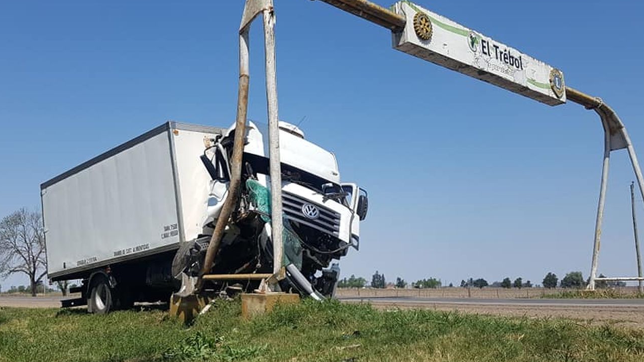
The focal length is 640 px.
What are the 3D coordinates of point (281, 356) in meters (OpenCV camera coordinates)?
(-0.42, 1.86, 6.69)

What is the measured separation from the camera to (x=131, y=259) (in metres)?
13.9

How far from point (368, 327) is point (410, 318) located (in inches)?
24.1

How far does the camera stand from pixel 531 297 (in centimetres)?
2118

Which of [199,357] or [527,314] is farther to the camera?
[527,314]

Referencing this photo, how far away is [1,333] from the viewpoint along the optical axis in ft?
37.6

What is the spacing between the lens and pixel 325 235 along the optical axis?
11947mm

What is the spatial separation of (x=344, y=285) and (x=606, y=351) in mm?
63542

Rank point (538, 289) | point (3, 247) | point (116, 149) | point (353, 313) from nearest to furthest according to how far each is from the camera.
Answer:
1. point (353, 313)
2. point (116, 149)
3. point (538, 289)
4. point (3, 247)

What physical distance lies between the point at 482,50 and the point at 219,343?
11563 millimetres

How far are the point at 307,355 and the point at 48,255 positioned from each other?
13373mm

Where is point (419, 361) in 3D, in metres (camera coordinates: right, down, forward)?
(0.87, 1.61, 5.69)

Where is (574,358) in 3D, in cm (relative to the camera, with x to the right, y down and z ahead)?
(211, 148, 538)

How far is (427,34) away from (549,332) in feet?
32.2

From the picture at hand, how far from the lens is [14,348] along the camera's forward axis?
8.90m

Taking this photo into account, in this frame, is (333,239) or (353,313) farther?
(333,239)

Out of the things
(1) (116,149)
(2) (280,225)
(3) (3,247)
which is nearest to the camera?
(2) (280,225)

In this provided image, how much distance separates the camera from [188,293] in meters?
11.1

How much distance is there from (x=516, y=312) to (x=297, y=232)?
4032 millimetres

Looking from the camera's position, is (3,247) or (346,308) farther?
(3,247)

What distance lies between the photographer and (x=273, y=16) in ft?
36.5

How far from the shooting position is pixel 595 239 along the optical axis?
20.6 meters

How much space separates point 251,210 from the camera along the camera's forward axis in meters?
11.1
